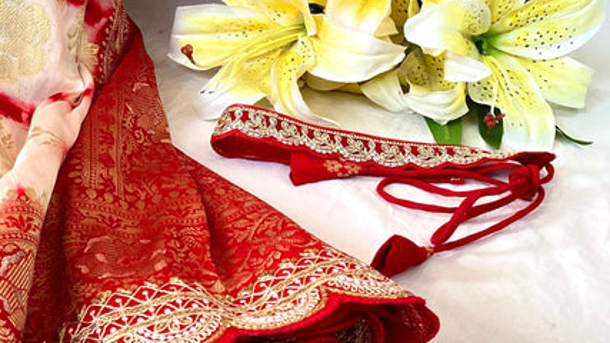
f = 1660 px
The bouquet of lilies at (389, 19) — depth?
1: 1.213m
2: 0.609m
Answer: 1
Let me know whether pixel (590, 250) is farther from the camera than 2m.
1: No
2: Yes
Answer: 1
Find the distance between pixel (486, 310) and the camera.
1: 0.569m
2: 3.399m
3: 1.873m
4: 1.032m
Answer: 4
How far is pixel (406, 170) from where the picture was taken?
1: 1.159m
2: 2.344m
3: 0.573m
4: 0.283m
Answer: 1
I want to know how far pixel (457, 237) is from the camera.
1: 0.622m
2: 1.958m
3: 3.474m
4: 1.103m
Answer: 4
what is distance between pixel (486, 310) and the bouquet of lilies at (389, 19)
1: 0.955m
2: 0.259m
3: 0.497m
Answer: 2
